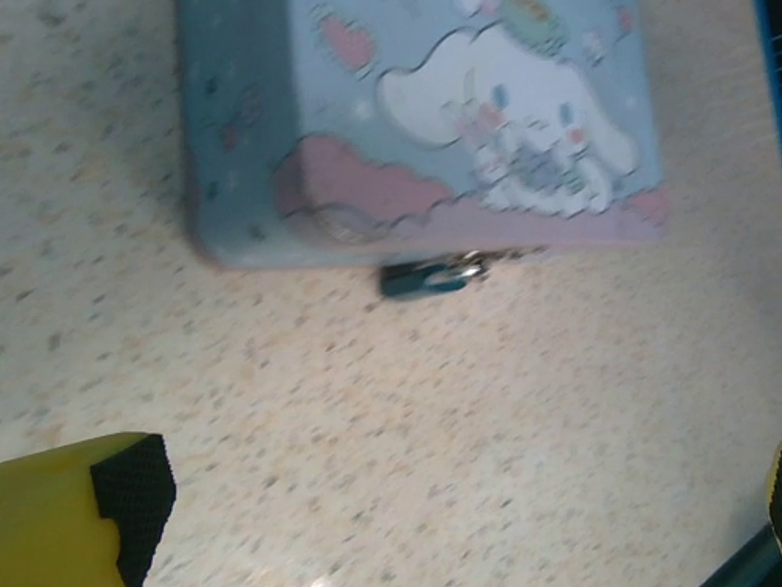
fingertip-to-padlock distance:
12.9 cm.
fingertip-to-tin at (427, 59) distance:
11.4 cm.
